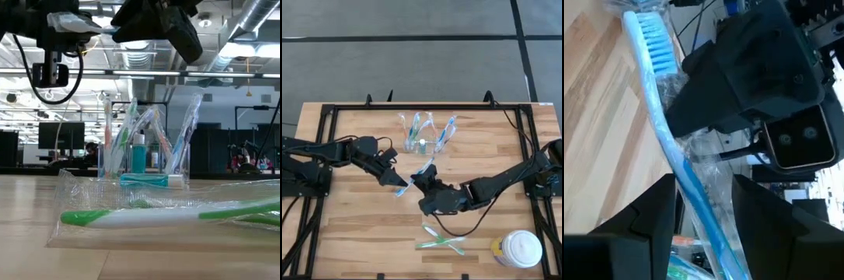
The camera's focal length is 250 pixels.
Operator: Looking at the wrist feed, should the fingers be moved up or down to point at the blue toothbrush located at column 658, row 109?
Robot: Direction: up.
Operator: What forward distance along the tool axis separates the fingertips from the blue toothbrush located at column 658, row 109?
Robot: Something like 0.7 centimeters.
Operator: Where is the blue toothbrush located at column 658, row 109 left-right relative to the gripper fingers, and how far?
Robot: 1.9 centimeters left.
